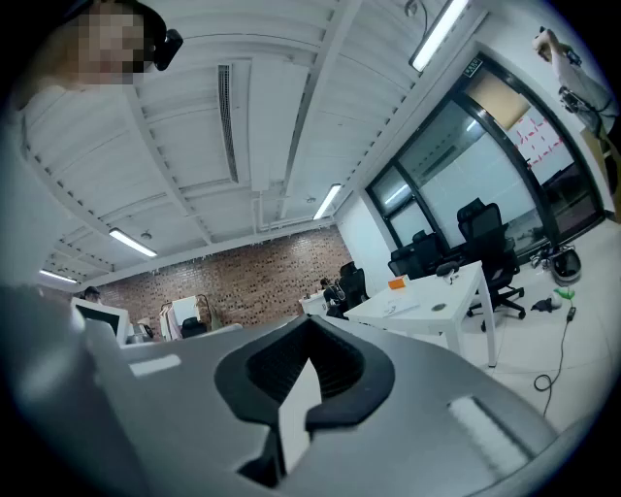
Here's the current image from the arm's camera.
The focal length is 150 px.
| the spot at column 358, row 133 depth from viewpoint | 2.01 meters |
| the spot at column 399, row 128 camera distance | 1.79 meters |
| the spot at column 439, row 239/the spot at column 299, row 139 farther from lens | the spot at column 439, row 239 |
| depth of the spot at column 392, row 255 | 2.24 meters |
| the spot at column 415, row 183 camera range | 2.25 meters |
